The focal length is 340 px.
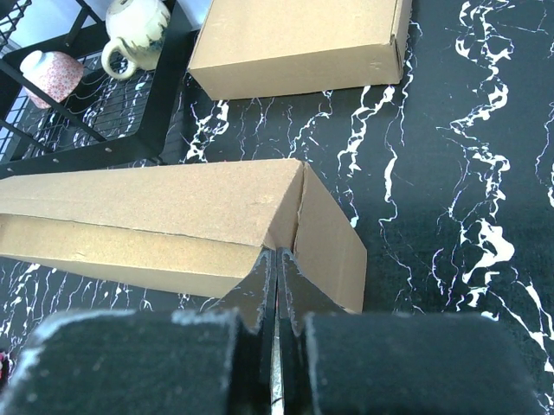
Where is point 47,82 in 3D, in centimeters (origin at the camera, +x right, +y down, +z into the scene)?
(-40.8, -22.5, 58.6)

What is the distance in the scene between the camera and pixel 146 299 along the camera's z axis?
40.7cm

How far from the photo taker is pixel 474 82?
0.342 metres

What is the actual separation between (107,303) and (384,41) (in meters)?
0.441

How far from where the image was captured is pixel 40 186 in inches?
9.76

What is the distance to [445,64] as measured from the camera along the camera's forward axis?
362mm

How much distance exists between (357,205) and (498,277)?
137 mm

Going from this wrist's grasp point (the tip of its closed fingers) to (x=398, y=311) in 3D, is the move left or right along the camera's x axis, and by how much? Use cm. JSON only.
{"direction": "right", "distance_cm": 10.5}

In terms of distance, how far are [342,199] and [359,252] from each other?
84 mm

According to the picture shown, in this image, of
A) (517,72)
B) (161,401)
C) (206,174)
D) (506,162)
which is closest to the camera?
(161,401)

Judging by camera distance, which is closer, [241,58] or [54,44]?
[241,58]

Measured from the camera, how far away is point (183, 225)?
0.159m

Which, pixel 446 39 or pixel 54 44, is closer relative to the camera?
pixel 446 39

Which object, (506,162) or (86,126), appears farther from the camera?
(86,126)

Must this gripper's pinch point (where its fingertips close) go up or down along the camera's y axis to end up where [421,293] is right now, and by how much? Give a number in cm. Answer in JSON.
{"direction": "down", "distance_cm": 5.2}

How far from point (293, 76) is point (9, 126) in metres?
0.362

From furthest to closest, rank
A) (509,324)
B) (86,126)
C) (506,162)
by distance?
(86,126)
(506,162)
(509,324)

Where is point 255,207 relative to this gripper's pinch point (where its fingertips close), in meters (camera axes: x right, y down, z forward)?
(-0.009, -0.021, 0.005)

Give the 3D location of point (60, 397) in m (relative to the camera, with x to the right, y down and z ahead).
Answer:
(-0.019, 0.016, 0.029)

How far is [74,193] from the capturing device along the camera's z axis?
8.63 inches

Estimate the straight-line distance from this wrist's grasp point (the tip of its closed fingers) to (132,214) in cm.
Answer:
8.3

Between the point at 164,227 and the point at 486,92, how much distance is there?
13.23 inches

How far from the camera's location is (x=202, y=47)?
44.0 centimetres

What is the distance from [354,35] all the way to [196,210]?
28.1 centimetres

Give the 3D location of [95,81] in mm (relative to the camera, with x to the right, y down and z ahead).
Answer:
(-344, -242, 625)

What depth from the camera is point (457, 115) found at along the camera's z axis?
33.7 cm

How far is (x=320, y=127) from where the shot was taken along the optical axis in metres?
0.397
